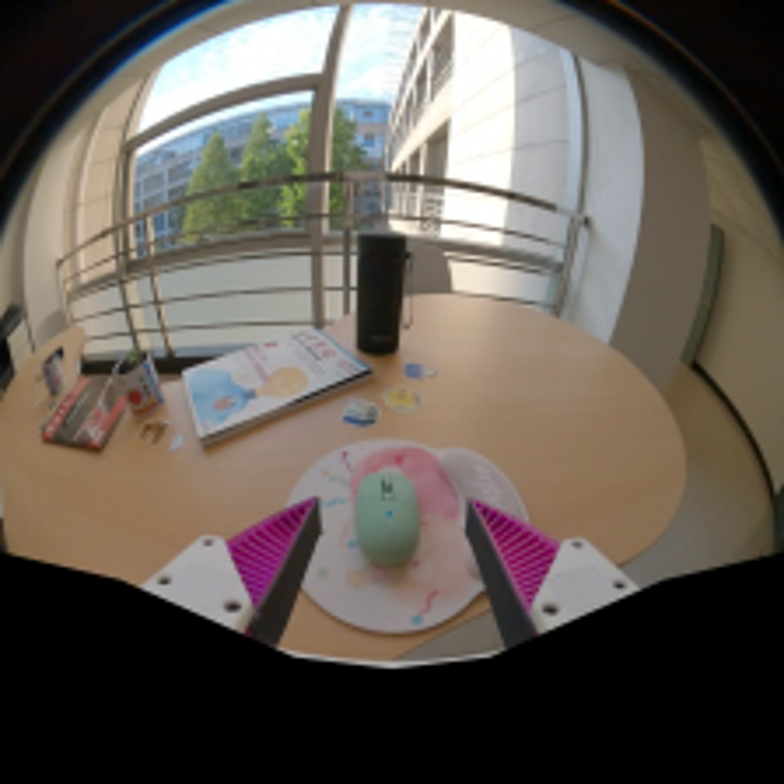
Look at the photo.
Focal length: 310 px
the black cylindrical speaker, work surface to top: 20.1 cm
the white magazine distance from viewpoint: 41.1 cm
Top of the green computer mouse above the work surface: 3.8 cm
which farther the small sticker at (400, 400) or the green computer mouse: the small sticker
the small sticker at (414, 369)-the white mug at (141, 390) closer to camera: the white mug
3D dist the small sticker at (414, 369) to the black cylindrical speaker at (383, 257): 19.1 cm
